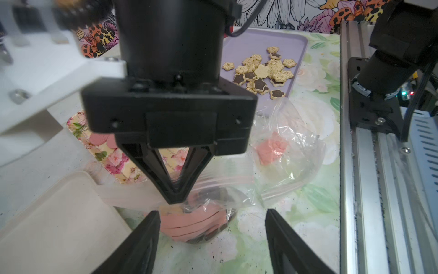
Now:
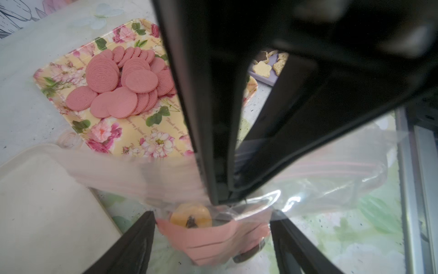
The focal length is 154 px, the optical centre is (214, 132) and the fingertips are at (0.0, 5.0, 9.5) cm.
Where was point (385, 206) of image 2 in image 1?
[327, 193]
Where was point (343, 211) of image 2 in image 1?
[293, 200]
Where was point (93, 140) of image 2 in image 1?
[110, 165]
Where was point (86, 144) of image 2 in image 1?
[105, 168]
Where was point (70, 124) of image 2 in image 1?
[93, 155]
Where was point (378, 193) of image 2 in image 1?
[322, 184]
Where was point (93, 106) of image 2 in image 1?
[109, 140]
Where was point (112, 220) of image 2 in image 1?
[124, 220]
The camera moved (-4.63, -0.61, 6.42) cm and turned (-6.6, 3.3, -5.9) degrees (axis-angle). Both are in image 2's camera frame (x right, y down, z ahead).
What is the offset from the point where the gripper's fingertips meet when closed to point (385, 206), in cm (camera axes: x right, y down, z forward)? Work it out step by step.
Match in image 1: (327, 193)
Lens distortion: small
Corrected for the turn = (327, 193) rotated by (6.6, -3.3, 5.9) degrees = (304, 181)
Shift in x = 304 - 385 = -81 px
Pixels from centre = 304 - 214 = 90 px
Depth = (focal length * move right - pixels from centre * move ahead) / shift = (154 * (-4.63) - 90 * 6.42) / (-81) = (-713.02 - 577.8) / (-81) = -1290.82 / (-81) = 15.9 cm
Right of the camera: about 17.7 cm
Down from the camera: about 7.2 cm
Offset = (right, down, depth) - fingertips = (17.7, 7.2, 15.9) - (0.0, 5.0, 9.5) = (17.7, 2.2, 6.4) cm
Between the fingers? no
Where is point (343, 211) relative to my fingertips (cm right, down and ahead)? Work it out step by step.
Match in image 1: (293, 200)
Lens distortion: small
Corrected for the turn = (293, 200) rotated by (6.6, -3.3, 5.9) degrees = (273, 185)
Shift in x = 273 - 343 = -70 px
Pixels from centre = 273 - 214 = 59 px
Depth = (focal length * move right - pixels from centre * move ahead) / shift = (154 * (-4.63) - 59 * 6.42) / (-70) = (-713.02 - 378.78) / (-70) = -1091.8 / (-70) = 15.6 cm
Right of the camera: about 13.1 cm
Down from the camera: about 7.5 cm
Offset = (right, down, depth) - fingertips = (13.1, 7.5, 15.6) - (0.0, 5.0, 9.5) = (13.1, 2.5, 6.1) cm
Between the fingers? no
